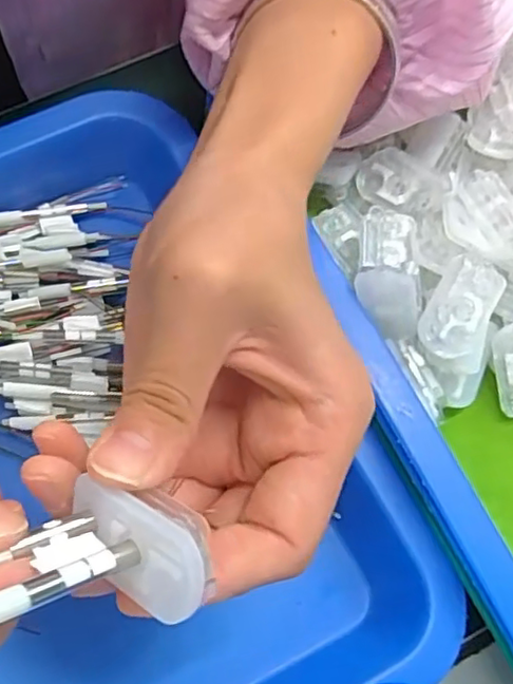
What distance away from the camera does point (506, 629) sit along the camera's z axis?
21.6 centimetres

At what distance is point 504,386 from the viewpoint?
26.8 centimetres

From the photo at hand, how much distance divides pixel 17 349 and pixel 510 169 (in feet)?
0.685

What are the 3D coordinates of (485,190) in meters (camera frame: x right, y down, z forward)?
(0.083, -0.053, 0.269)

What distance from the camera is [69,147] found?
11.03 inches

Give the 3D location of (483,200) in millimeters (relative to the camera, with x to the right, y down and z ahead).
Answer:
(83, -50, 269)

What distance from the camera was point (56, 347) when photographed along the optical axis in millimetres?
255

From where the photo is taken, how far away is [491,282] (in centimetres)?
25.3

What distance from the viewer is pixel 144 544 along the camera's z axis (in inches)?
4.90

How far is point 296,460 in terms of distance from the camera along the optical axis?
0.152 m

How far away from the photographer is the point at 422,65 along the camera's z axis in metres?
0.258

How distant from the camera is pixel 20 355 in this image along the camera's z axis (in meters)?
0.247

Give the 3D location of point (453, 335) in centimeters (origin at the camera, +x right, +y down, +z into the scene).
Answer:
(6.7, 0.1, 24.5)
